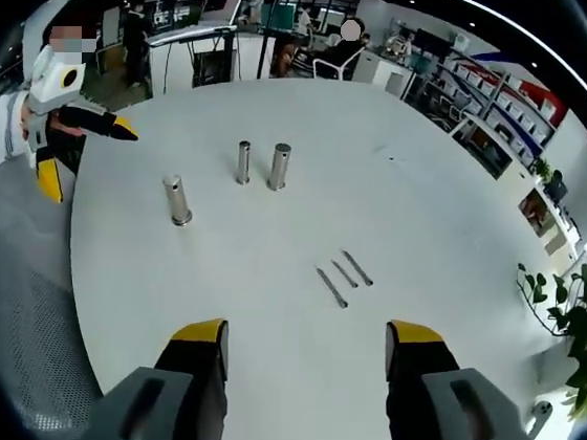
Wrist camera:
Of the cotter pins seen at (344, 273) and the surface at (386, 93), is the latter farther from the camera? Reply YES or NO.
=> YES
